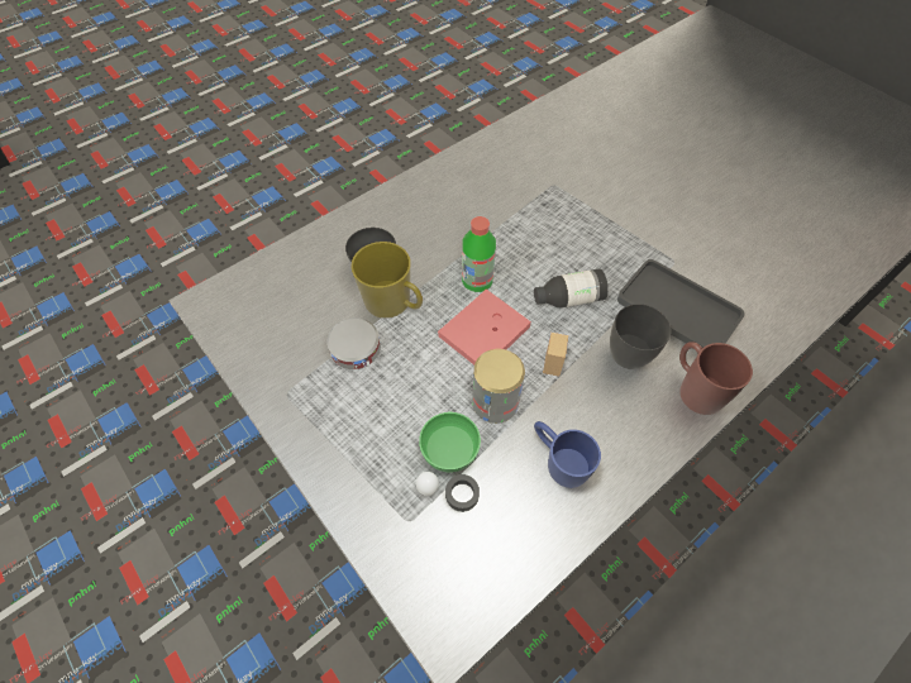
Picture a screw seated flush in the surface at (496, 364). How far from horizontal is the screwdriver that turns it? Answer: around 90 deg
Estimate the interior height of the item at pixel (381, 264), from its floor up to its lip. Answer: around 9.2 centimeters
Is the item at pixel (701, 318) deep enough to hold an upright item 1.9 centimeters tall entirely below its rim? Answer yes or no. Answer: no
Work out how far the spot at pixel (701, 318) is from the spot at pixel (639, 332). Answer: around 12.4 centimeters
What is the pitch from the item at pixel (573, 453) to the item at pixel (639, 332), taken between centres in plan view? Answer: around 23.4 centimeters
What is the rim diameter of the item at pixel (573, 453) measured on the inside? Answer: around 6.5 centimeters
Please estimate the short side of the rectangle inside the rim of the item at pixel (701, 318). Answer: around 10.4 centimeters
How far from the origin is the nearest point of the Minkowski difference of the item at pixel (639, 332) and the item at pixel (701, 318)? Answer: around 4.1 centimeters
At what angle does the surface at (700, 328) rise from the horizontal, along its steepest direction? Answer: around 0 deg
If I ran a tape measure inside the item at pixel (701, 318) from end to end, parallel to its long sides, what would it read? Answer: around 18.2 centimeters
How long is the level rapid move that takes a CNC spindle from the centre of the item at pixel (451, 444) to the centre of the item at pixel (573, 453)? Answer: around 18.1 centimeters
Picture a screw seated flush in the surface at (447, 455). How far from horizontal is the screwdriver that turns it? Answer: around 90 deg
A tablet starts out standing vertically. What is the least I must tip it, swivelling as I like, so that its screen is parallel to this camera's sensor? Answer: around 58 deg
